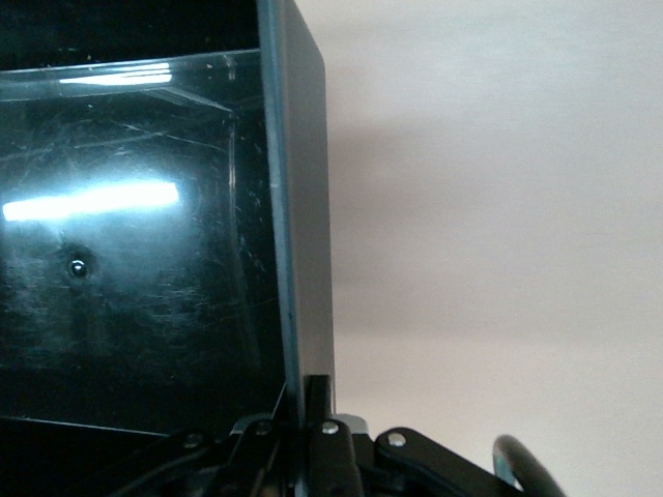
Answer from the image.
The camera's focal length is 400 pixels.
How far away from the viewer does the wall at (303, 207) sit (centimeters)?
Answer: 11.8 centimeters
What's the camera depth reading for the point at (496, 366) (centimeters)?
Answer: 38.4 centimeters
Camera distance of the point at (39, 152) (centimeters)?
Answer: 21.3 centimeters
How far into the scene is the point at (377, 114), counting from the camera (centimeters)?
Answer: 32.6 centimeters
